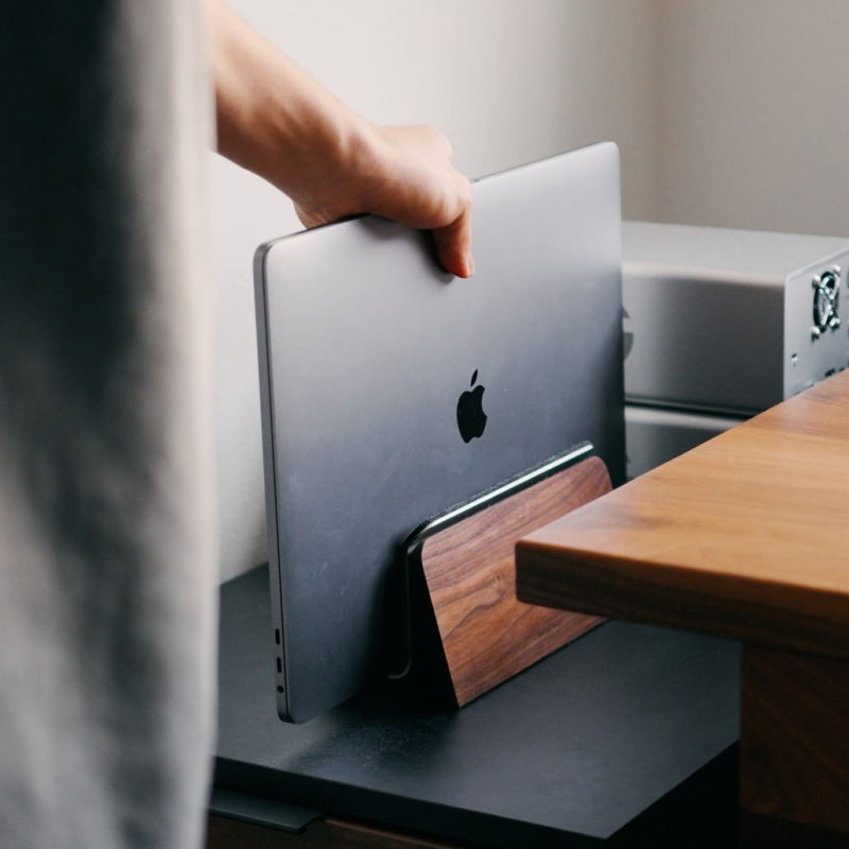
- Please tell me the depth of the vertical laptop stand seen at (489, 586) as seen from the camera. Use m. Reply in plain English.
- Roughly 1.19 m from the viewpoint.
- The spot at pixel (726, 377) or the space gray laptop seen at (425, 397), which one's closer? Reply in plain English.
- The space gray laptop seen at (425, 397) sits closer.
- Camera distance of the spot at pixel (703, 352) in m? Reply in plain English.
- Somewhere near 1.44 m.
- Distance of the vertical laptop stand seen at (489, 586) relative to the space gray laptop seen at (425, 397) in m? Reply in plain English.
- That's roughly 0.11 m.
- The spot at pixel (503, 475) vs the spot at pixel (58, 20): is the first one farther from the camera?
- Yes.
- Using depth, how far is the spot at pixel (703, 352) from the spot at pixel (58, 20) in m? Reply in plain English.
- My estimate is 0.98 m.
- How far apart, point to point, are the spot at pixel (726, 377) and the spot at pixel (503, 475) in m? Reply in plain English.
- About 0.26 m.
